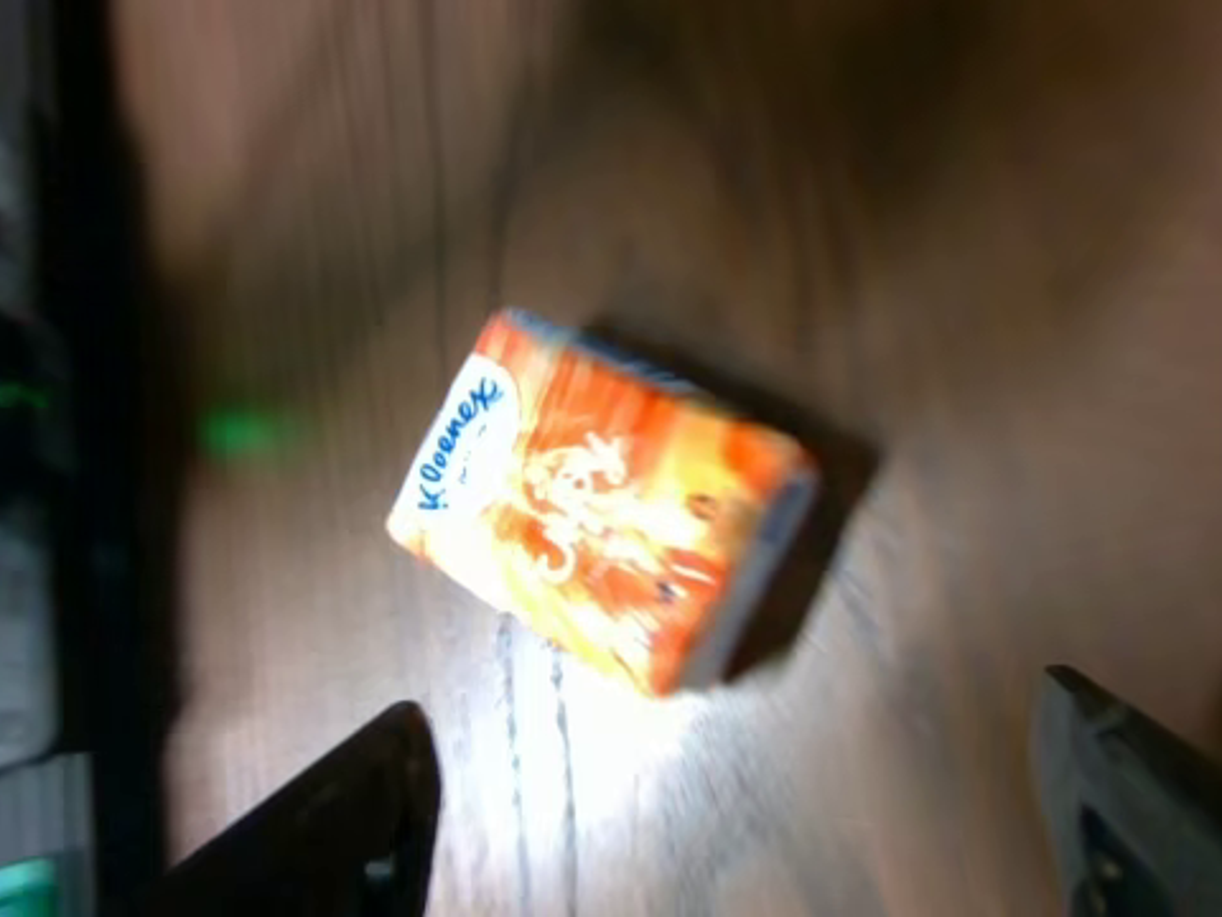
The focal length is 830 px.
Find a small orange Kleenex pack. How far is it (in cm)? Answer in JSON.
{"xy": [604, 500], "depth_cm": 15.3}
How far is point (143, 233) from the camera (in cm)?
26.4
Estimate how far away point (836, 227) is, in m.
0.17
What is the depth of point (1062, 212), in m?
0.15
